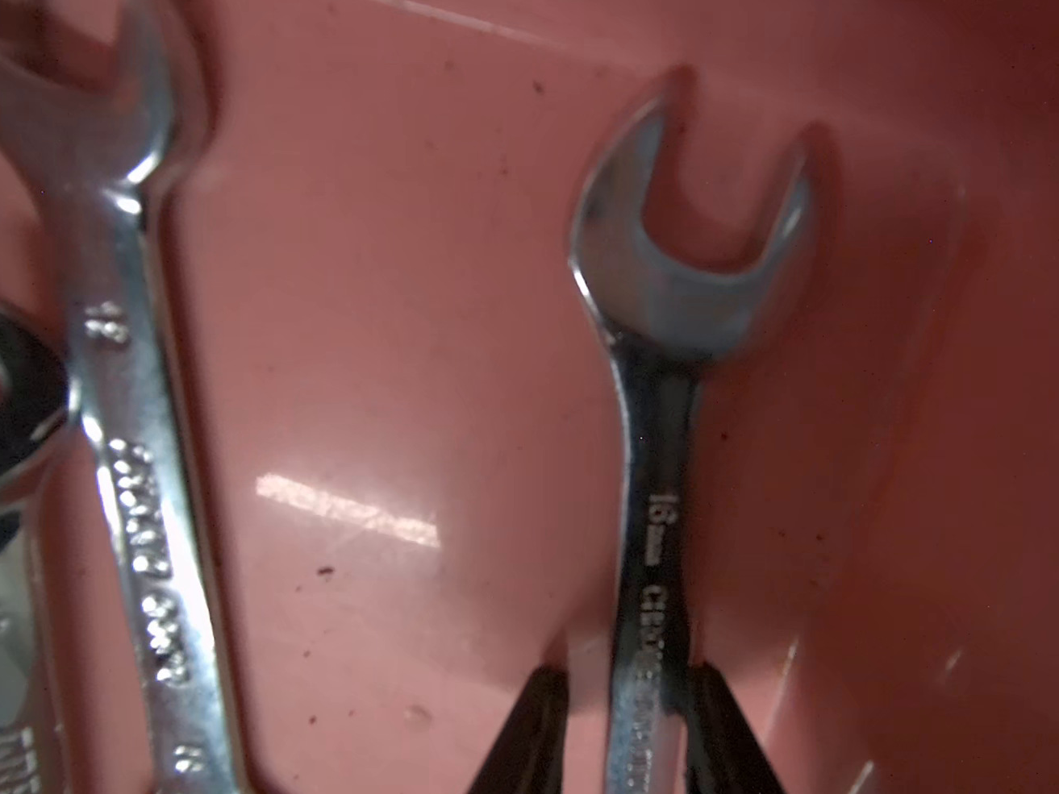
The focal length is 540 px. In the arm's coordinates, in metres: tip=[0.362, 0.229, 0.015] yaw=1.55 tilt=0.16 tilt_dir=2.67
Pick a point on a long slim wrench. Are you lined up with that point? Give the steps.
Long slim wrench: pixel (102, 151)
Going straight down, the gripper lands at: (611, 695)
Offset right in the picture ≈ -0.062 m
Offset up in the picture ≈ 0.082 m
Picture right, in the arm's axes = (cos(yaw), sin(yaw)) = (cos(1.55), sin(1.55)) = (0.021, 1.000)
Picture up, in the arm's axes = (-sin(yaw), cos(yaw)) = (-1.000, 0.021)
Move = offset right × picture right + offset up × picture up = -0.062 × (0.021, 1.000) + 0.082 × (-1.000, 0.021) = (-0.083, -0.060) m
New position = tip + move = (0.362, 0.229) + (-0.083, -0.060) = (0.279, 0.169) m
Distance to move = √((-0.083)² + (-0.060)²) = 0.102 m
Lined up (within 0.02 m)? 0.102 ≥ 0.02, so no
